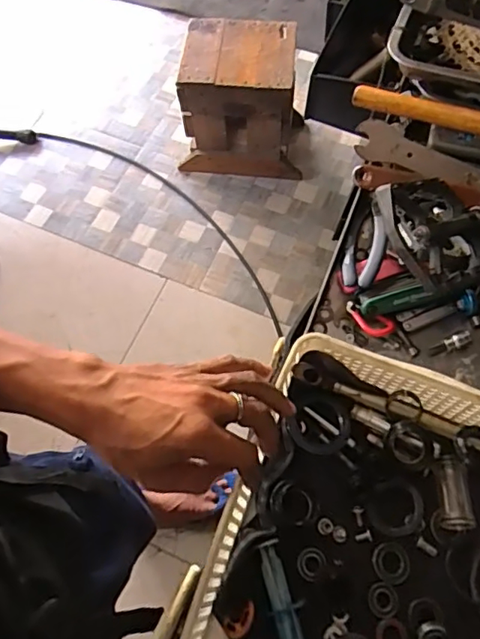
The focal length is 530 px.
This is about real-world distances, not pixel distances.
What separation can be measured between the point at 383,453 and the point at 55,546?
288 millimetres

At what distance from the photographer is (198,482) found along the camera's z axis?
42.6 centimetres

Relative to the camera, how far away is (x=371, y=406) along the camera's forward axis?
1.723ft

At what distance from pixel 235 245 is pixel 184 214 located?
0.20m

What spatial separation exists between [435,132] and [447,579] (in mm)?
467

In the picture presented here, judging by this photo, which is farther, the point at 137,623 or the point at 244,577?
the point at 137,623

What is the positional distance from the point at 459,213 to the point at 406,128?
180 millimetres

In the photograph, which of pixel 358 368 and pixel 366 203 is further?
pixel 366 203

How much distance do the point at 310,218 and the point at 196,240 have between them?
35.2 centimetres

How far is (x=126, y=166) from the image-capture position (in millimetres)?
1671

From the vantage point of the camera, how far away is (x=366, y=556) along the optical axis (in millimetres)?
496

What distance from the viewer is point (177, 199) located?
1634mm

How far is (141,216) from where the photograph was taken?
5.245 feet

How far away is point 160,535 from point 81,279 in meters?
0.72

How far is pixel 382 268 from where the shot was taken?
1.905 feet

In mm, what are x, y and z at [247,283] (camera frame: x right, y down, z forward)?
(24, -113, 1525)

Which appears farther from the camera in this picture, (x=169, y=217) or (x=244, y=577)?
(x=169, y=217)

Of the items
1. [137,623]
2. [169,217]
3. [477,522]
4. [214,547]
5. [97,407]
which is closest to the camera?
[97,407]

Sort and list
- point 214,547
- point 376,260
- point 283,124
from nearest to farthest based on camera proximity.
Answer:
point 214,547, point 376,260, point 283,124

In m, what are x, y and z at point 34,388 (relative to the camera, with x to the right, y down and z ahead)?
(-0.145, 0.045, 0.393)

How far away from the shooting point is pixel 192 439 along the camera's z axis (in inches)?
15.23

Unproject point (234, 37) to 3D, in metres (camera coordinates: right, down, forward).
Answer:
(-0.015, -0.759, 1.316)

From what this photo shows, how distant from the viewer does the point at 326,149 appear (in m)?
1.64
